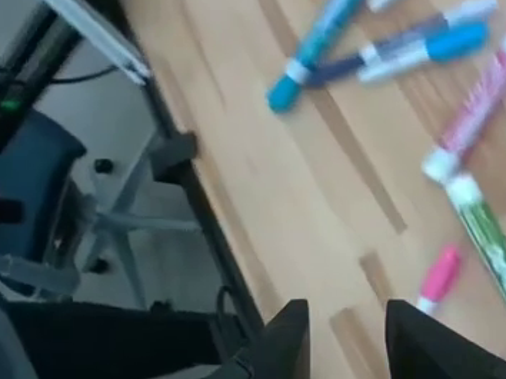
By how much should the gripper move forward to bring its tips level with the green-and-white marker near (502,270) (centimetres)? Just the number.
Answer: 14.4
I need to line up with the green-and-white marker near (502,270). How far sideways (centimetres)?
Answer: 10.3 right
